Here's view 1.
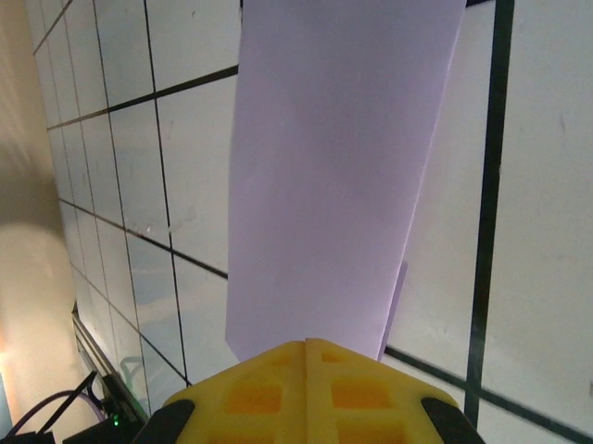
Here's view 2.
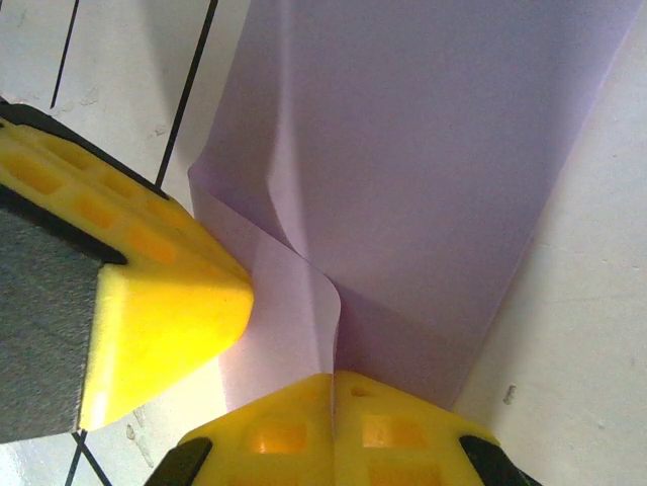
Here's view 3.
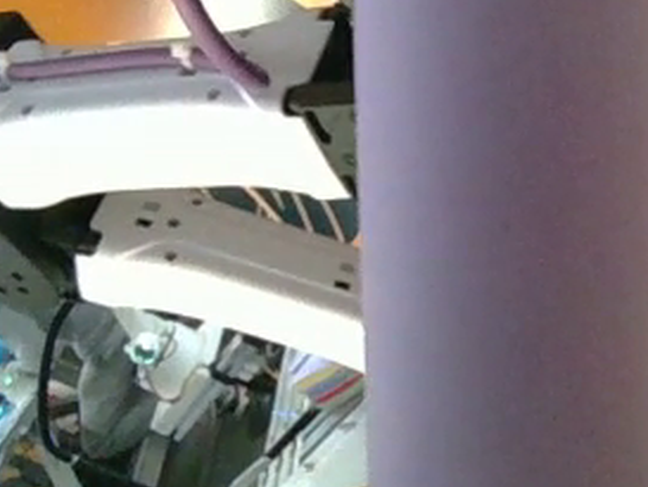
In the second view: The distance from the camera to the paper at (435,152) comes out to 9 centimetres.
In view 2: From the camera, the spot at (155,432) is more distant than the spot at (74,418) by 6 centimetres.
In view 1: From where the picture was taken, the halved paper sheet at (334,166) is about 13 centimetres away.
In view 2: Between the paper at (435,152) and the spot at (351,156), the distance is 2 centimetres.
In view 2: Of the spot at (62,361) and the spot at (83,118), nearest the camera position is the spot at (62,361).
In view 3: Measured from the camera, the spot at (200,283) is 47 centimetres away.
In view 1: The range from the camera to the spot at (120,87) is 27 centimetres.
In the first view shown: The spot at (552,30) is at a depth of 7 centimetres.
